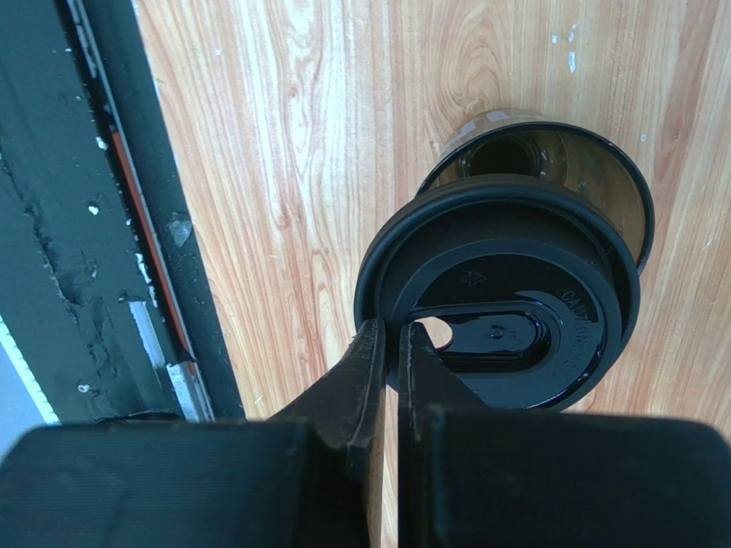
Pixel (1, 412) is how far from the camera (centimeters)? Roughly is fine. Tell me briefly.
In camera coordinates, pixel (1, 412) has a depth of 41 centimeters.
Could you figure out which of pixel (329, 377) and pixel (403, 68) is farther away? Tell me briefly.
From the camera's viewpoint, the farther of pixel (329, 377) and pixel (403, 68) is pixel (403, 68).
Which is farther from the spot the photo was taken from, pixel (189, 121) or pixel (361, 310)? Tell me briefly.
Of pixel (189, 121) and pixel (361, 310), the one sitting further away is pixel (189, 121).
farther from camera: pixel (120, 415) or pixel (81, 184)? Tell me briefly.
Of pixel (120, 415) and pixel (81, 184), the one with the larger depth is pixel (120, 415).
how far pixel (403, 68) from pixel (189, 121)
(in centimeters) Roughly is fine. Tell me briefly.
Going straight from pixel (403, 68) to pixel (189, 121) covers 12 centimeters.
